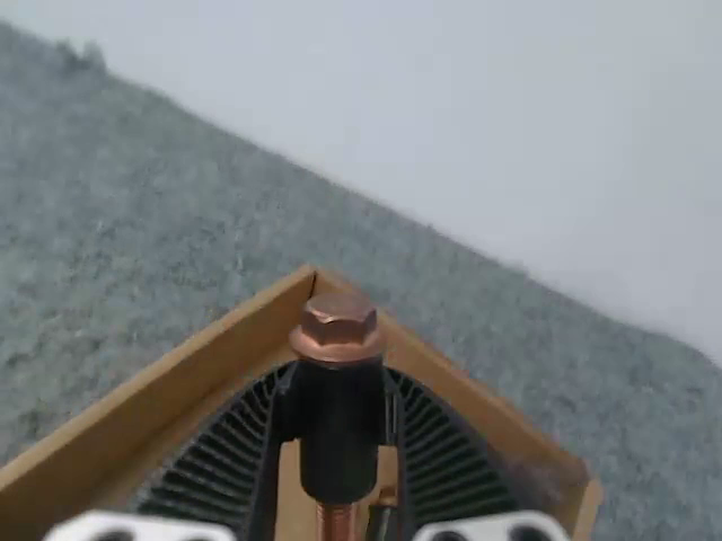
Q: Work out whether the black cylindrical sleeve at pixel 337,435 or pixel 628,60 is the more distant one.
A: Pixel 628,60 is the more distant one.
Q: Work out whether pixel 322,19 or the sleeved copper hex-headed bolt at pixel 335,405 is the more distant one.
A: Pixel 322,19 is the more distant one.
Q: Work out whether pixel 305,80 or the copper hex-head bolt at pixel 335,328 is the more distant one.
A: Pixel 305,80 is the more distant one.
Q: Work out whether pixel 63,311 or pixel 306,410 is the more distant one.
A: Pixel 63,311 is the more distant one.
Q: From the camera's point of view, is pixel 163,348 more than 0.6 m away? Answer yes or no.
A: no
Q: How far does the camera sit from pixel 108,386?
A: Pixel 108,386 sits about 0.216 m away.
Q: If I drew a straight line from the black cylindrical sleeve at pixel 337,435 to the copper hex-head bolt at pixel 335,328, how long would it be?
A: I'd say 0.025 m.
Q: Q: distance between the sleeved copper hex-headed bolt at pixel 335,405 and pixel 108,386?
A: About 0.148 m apart.
